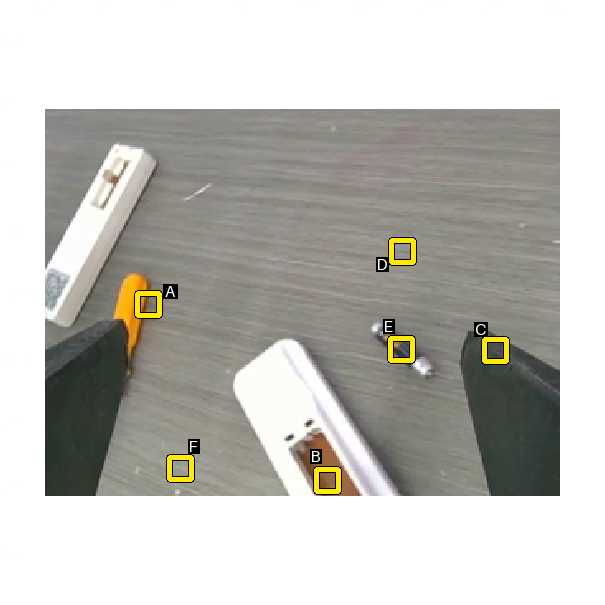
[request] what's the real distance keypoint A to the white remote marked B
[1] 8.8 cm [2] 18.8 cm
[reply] [2] 18.8 cm
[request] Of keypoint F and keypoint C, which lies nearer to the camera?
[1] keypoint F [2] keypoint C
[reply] [2] keypoint C
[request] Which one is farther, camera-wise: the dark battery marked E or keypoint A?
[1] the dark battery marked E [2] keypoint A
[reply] [2] keypoint A
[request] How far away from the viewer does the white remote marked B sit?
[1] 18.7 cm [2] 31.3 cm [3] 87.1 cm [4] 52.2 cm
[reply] [2] 31.3 cm
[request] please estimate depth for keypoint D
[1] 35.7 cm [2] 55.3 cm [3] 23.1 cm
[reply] [1] 35.7 cm
